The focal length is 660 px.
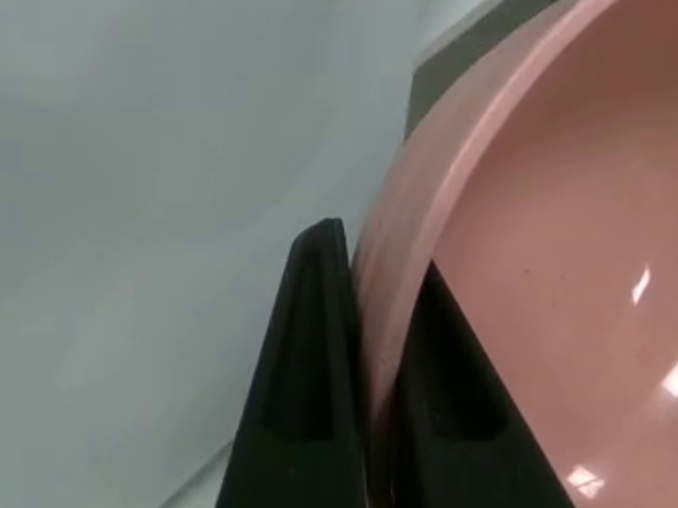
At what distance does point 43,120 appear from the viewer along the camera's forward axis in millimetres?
231

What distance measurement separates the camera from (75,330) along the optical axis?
32.1 centimetres

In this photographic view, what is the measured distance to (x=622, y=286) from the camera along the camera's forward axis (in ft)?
0.533

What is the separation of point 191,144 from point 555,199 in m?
0.191

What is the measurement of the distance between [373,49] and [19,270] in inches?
8.43

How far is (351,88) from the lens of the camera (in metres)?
0.371

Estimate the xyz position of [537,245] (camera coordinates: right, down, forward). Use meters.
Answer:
(0.045, -0.002, 0.153)

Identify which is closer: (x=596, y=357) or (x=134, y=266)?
(x=596, y=357)

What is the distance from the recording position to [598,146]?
149mm

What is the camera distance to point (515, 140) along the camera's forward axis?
5.42 inches

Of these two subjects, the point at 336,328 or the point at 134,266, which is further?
the point at 134,266

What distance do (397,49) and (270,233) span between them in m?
0.130

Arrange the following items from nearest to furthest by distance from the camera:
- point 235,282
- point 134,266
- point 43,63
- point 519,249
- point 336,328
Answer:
point 336,328 < point 519,249 < point 43,63 < point 134,266 < point 235,282

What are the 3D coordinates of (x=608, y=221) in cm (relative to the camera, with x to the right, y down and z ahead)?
(6.3, -0.8, 15.7)

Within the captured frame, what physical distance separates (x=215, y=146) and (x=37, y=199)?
9.0 cm

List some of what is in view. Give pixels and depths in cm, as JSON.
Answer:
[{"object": "pink bowl", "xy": [660, 260], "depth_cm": 16.3}]

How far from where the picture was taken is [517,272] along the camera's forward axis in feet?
0.499

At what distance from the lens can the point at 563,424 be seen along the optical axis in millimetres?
161
